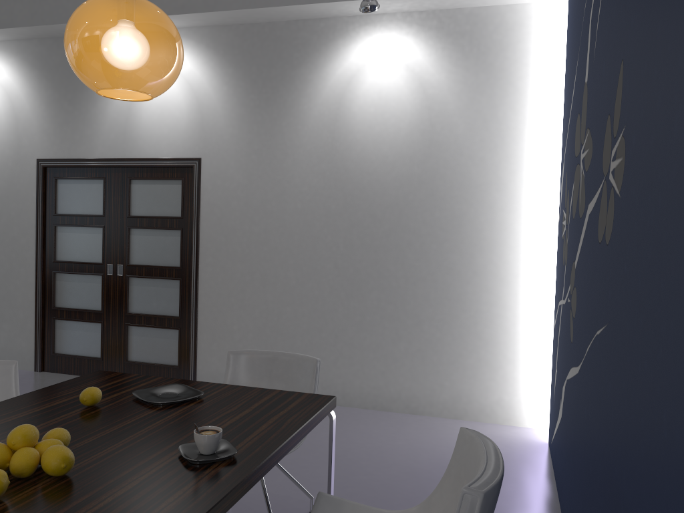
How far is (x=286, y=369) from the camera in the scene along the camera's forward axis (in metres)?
3.07

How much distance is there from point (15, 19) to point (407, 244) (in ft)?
13.4

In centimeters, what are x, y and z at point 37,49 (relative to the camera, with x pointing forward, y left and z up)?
(566, 291, 197)

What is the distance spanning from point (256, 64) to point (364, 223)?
1.66 m

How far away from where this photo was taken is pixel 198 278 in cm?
525

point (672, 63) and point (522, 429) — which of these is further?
point (522, 429)

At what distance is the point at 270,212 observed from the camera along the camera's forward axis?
5.05 metres

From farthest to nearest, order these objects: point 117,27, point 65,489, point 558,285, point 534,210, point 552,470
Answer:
point 534,210 → point 558,285 → point 552,470 → point 117,27 → point 65,489

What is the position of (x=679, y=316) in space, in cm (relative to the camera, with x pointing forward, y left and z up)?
(112, -64, -11)

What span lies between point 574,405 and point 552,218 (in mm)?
2020

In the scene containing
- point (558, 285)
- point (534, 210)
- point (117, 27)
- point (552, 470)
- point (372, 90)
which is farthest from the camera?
point (372, 90)

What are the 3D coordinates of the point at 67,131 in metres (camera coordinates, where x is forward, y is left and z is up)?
(5.59, 2.59, 1.17)

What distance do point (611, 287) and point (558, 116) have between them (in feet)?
9.38

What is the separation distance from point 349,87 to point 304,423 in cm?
342

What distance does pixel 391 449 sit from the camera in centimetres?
396

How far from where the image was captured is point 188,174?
527 centimetres

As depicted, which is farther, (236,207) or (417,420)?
(236,207)

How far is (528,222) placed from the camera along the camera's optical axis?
14.7ft

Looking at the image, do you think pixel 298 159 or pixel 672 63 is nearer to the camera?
pixel 672 63

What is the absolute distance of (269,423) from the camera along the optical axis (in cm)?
201

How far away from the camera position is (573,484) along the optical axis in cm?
265

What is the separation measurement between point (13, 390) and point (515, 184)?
353cm

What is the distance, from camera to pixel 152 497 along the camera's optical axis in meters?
1.43
